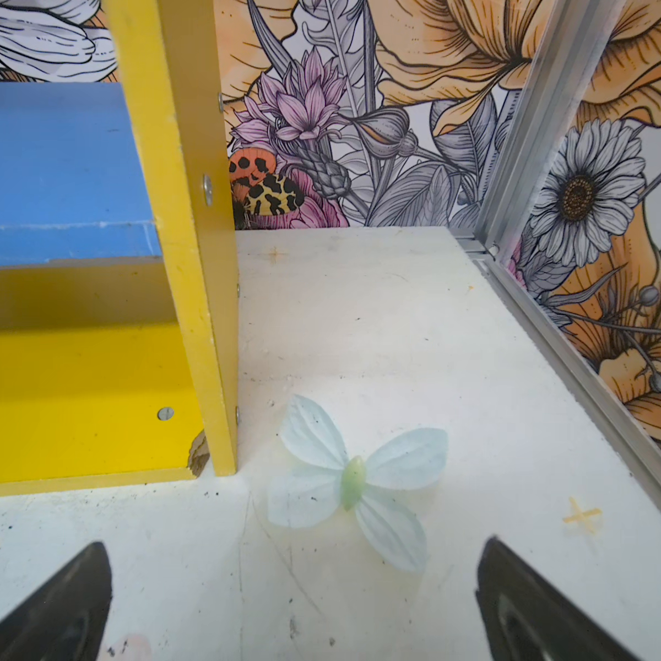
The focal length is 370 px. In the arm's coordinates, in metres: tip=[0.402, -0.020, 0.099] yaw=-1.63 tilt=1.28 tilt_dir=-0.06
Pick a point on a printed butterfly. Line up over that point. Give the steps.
Printed butterfly: at (271, 196)
Going straight down, the gripper lands at: (288, 645)
Offset right in the picture ≈ -0.021 m
Offset up in the picture ≈ 0.386 m
Picture right, in the arm's axes = (cos(yaw), sin(yaw)) = (cos(-1.63), sin(-1.63)) = (-0.059, -0.998)
Picture up, in the arm's axes = (-sin(yaw), cos(yaw)) = (0.998, -0.059)
Move = offset right × picture right + offset up × picture up = -0.021 × (-0.059, -0.998) + 0.386 × (0.998, -0.059) = (0.386, -0.002) m
New position = tip + move = (0.402, -0.020) + (0.386, -0.002) = (0.788, -0.022) m
Length of the move = √(0.386² + (-0.002)²) = 0.386 m
Lined up already (within 0.02 m)? 0.386 ≥ 0.02, so no
